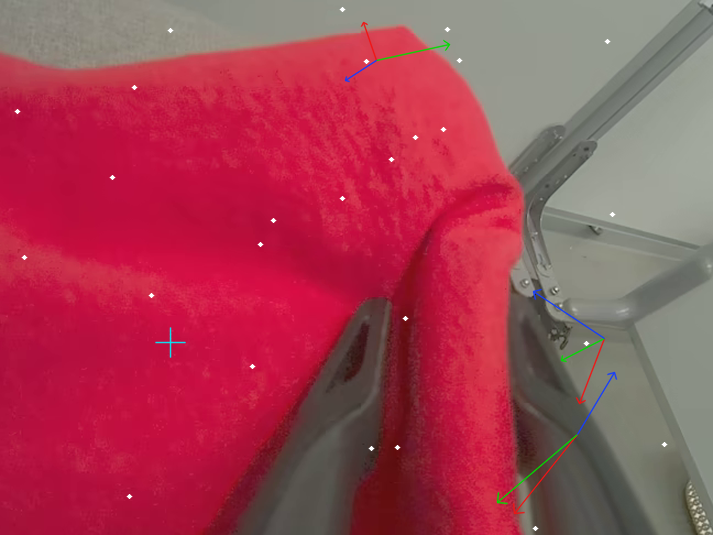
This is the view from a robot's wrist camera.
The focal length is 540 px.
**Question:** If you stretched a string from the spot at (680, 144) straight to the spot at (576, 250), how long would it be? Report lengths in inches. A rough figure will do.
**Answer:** 9 in

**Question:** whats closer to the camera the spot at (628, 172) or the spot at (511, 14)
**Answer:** the spot at (511, 14)

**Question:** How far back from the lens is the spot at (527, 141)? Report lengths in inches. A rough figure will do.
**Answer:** 30 in

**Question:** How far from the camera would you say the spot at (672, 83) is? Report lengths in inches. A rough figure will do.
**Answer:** 27 in

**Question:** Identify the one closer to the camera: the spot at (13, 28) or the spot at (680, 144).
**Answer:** the spot at (13, 28)

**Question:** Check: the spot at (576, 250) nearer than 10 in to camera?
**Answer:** no

